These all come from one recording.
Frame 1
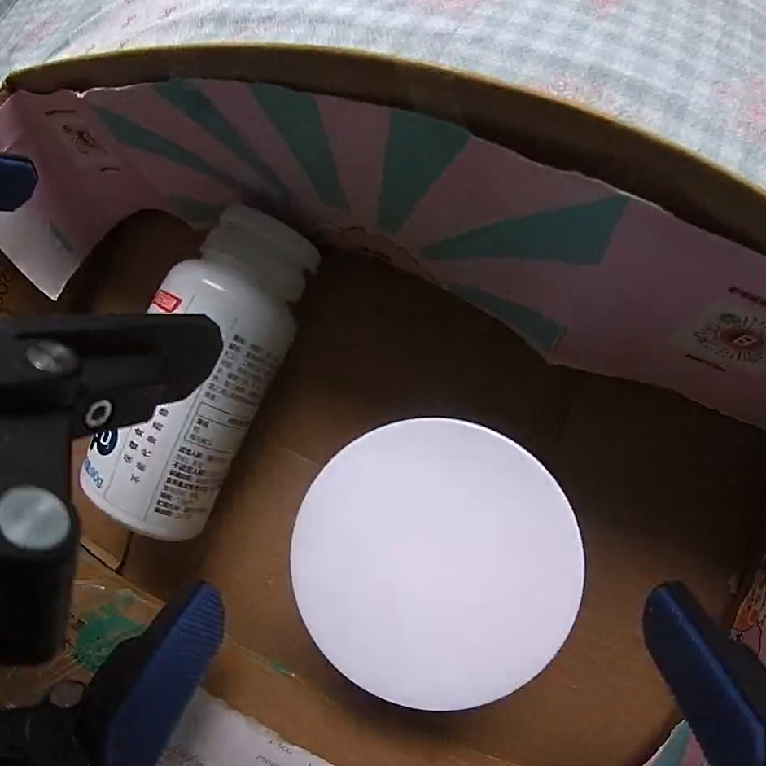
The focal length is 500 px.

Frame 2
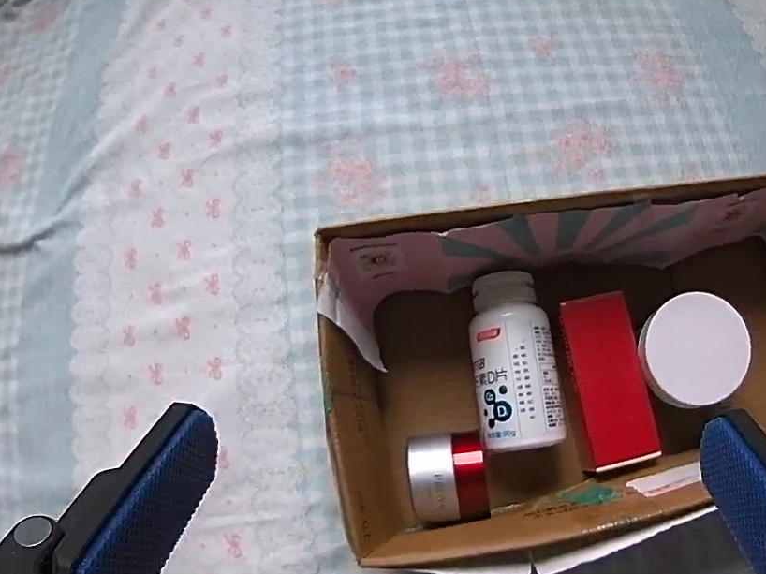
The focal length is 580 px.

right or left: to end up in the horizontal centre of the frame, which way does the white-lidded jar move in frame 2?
left
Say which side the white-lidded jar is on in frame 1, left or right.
left
